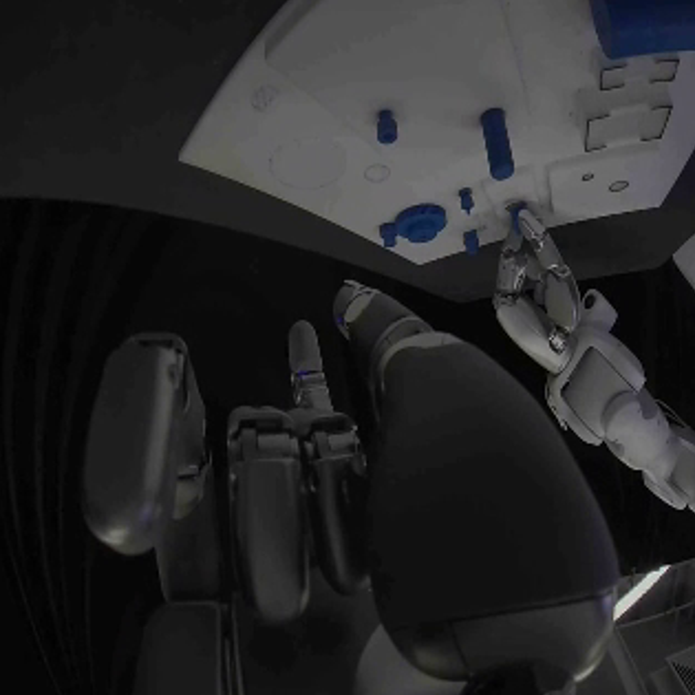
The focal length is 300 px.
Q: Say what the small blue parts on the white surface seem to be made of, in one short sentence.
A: They seem to be made of plastic.
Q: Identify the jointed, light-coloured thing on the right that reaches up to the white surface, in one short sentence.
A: It is a robotic arm with a hand.
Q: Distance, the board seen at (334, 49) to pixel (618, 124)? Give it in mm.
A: 197
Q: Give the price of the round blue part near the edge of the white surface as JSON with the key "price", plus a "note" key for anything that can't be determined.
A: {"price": null, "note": "The price can't be told from the photo."}
